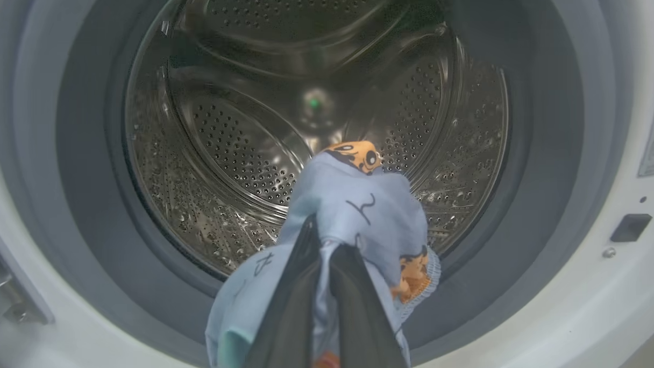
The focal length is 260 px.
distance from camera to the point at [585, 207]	0.130 meters.
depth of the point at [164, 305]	0.188 meters.
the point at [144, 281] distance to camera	0.182 meters.
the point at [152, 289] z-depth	0.185 meters.
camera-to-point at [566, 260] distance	0.142 meters.
